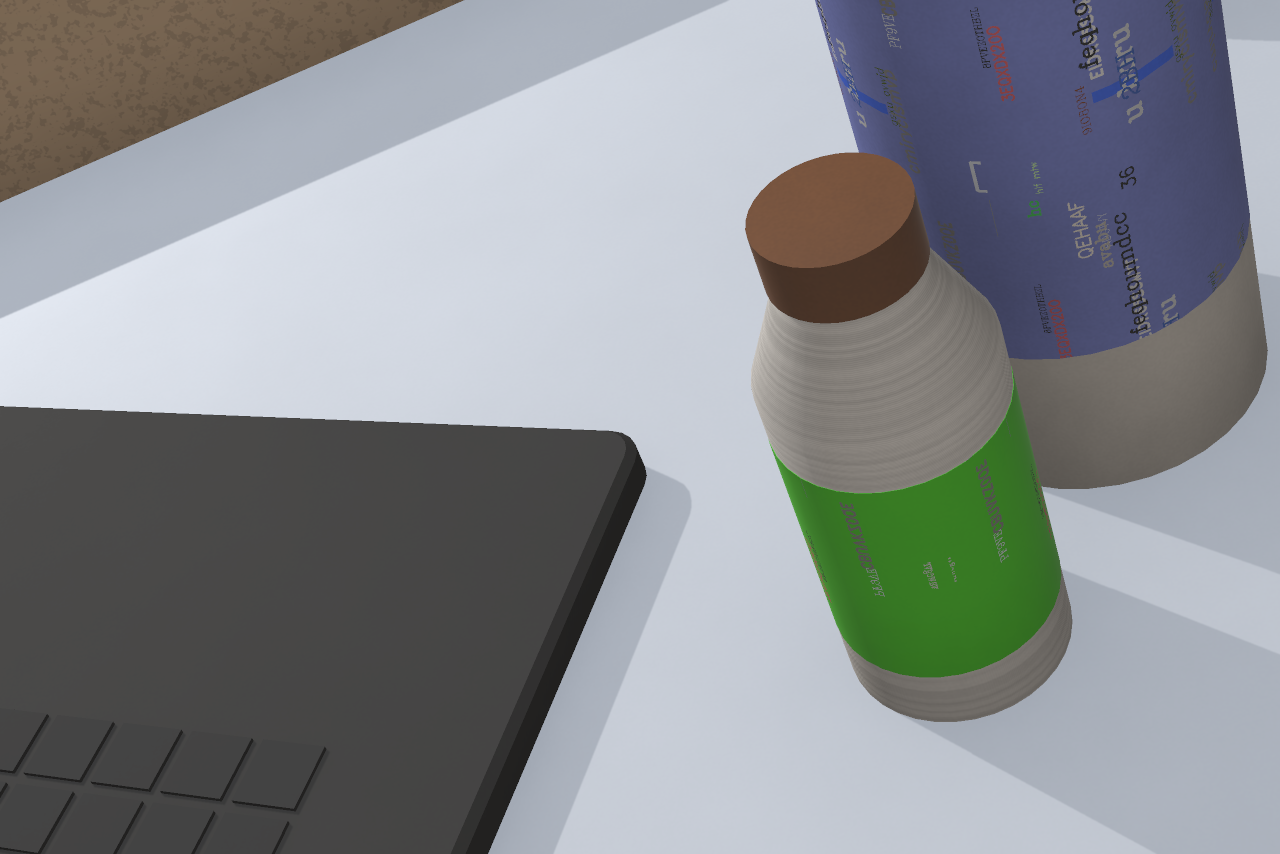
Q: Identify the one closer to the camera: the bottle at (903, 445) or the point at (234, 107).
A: bottle at (903, 445)
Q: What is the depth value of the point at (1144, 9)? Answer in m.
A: 0.387
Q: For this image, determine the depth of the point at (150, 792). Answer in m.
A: 0.469
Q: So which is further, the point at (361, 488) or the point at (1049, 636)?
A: point at (361, 488)
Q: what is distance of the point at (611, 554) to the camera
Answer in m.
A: 0.490
